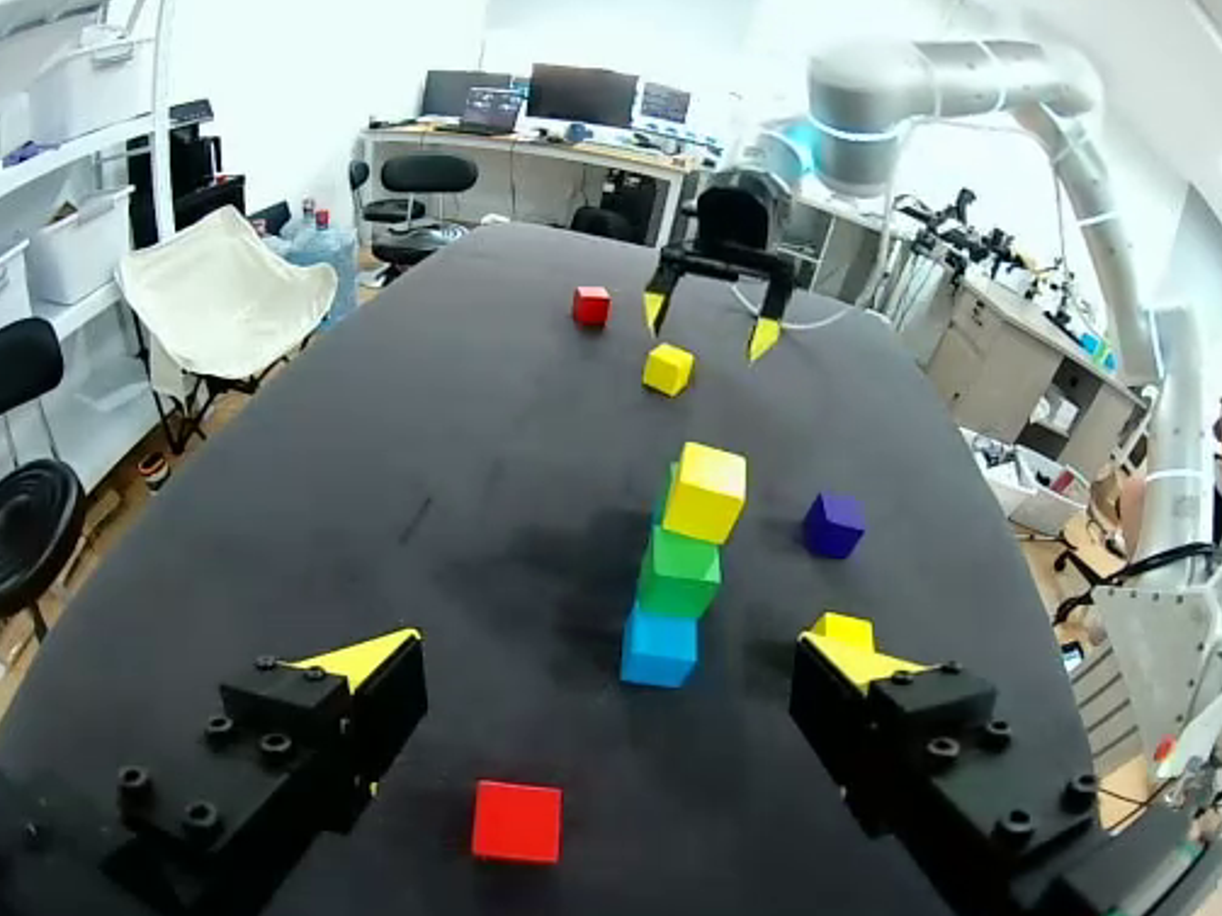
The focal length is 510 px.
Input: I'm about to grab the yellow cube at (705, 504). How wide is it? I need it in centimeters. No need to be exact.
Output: The yellow cube at (705, 504): about 3 centimeters.
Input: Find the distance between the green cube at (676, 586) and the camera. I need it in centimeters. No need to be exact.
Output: Estimated at 22 centimeters.
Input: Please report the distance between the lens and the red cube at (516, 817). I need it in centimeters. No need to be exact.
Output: Its depth is about 15 centimeters.
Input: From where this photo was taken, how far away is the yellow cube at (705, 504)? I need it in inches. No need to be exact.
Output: Around 9 inches.
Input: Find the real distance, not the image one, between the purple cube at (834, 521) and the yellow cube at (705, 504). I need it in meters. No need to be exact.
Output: It's about 0.14 meters.
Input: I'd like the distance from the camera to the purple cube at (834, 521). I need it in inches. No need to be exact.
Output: I'd estimate 12 inches.
